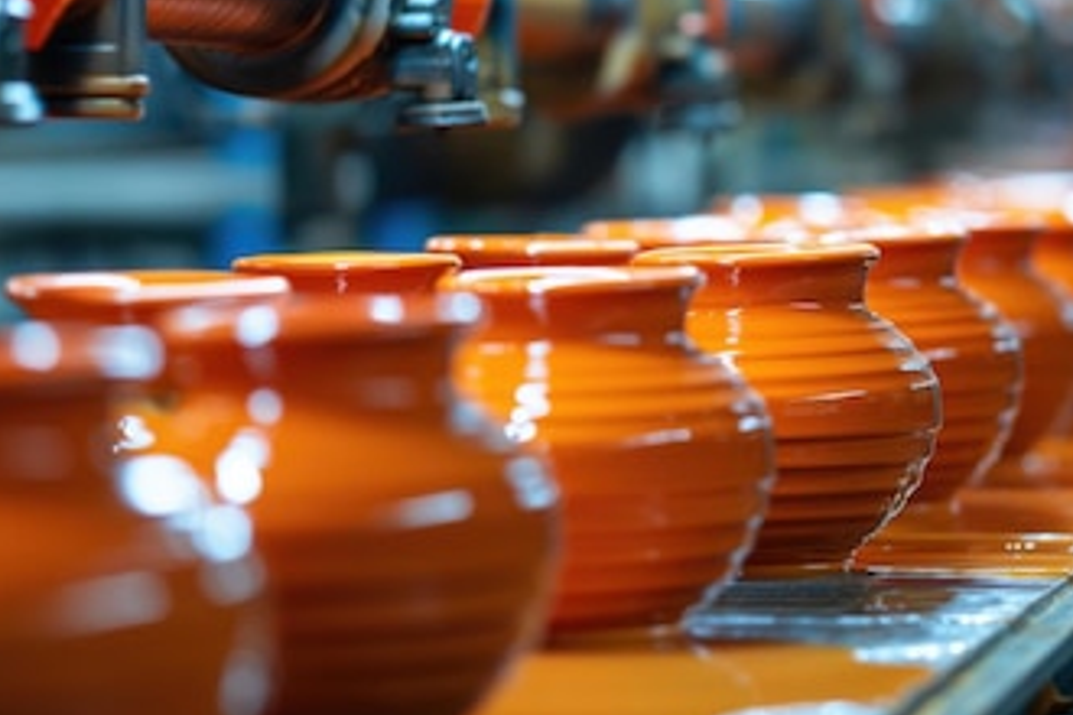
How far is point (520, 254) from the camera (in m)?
2.102
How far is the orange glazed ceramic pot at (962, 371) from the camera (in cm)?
244.3
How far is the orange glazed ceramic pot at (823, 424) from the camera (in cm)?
206.4
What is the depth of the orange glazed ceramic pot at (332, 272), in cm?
183.9
